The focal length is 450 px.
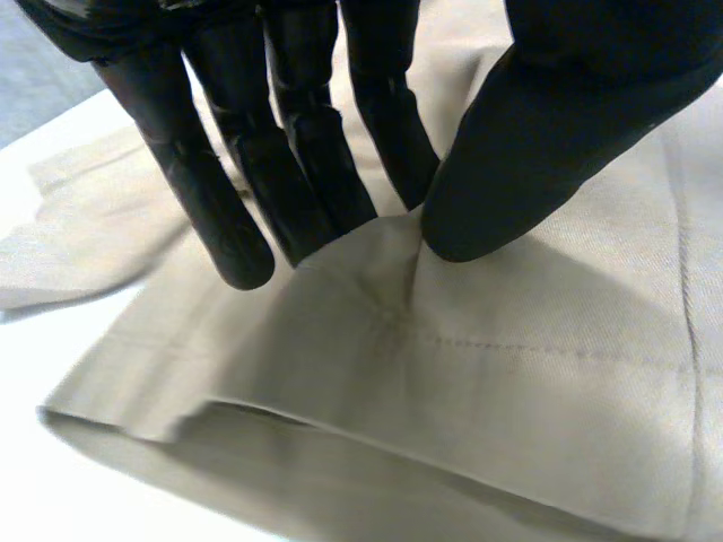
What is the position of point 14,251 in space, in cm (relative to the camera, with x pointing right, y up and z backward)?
(-26.9, 1.8, -33.9)

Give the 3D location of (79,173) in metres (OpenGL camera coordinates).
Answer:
(-0.269, 0.096, -0.417)

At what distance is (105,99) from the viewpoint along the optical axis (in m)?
0.612

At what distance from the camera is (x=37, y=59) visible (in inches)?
24.40

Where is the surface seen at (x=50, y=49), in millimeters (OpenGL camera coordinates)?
(-445, 322, -627)

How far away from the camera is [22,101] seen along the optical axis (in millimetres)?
624

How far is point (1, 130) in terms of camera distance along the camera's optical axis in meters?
0.621

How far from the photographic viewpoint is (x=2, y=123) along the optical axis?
0.619 meters

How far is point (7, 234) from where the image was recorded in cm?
36.4

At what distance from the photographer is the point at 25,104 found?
2.061ft

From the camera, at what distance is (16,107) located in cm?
62.3

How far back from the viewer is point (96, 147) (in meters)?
0.452
